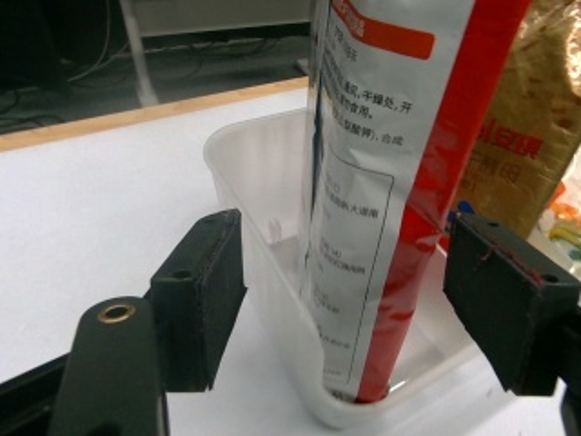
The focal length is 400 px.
Tell which is farther away: the surface at (287, 286) or the red-and-silver pouch at pixel (385, 209). Return JSON.
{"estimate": "surface at (287, 286)"}
Let me know how far beyond the surface at (351, 164) the surface at (222, 384) sits along the viewing direction. Use meters. Return JSON.
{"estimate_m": 0.105}
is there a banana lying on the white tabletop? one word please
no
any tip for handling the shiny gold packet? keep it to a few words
grip gently, don't puncture it
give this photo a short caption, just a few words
food packets in a plastic bin
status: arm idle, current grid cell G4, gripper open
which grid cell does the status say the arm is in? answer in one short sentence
the arm is in grid cell G4.
